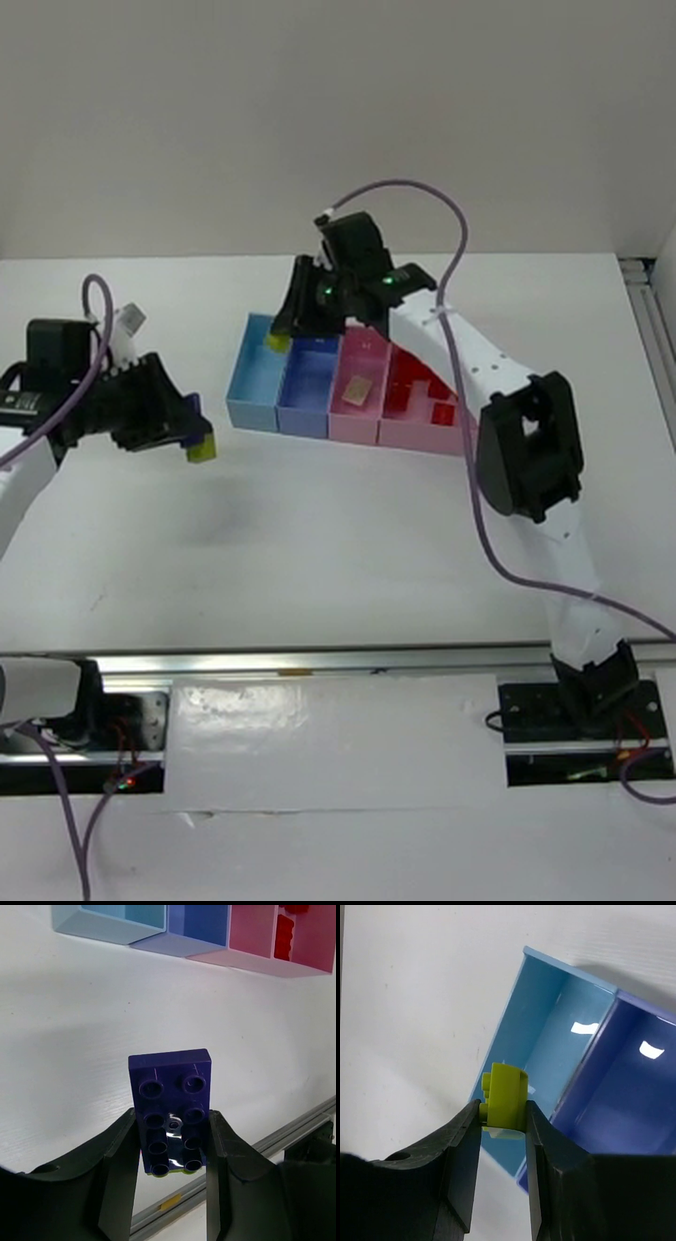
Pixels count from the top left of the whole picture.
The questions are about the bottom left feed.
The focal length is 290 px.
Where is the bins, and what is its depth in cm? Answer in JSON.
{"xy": [111, 920], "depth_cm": 21.6}
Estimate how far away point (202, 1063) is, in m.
0.109
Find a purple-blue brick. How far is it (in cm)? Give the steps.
Pixel: (170, 1103)
Edge pixels: (136, 1117), (208, 1110)
Span in pixels = √((208 - 136)² + (1117 - 1110)²) = 72 px
Actual span ≈ 3.1 cm
Depth = focal length × actual span / span in pixels = 290 × 3.1 / 72 = 12.5 cm
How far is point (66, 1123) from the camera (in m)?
0.295
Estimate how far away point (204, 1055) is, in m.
0.113
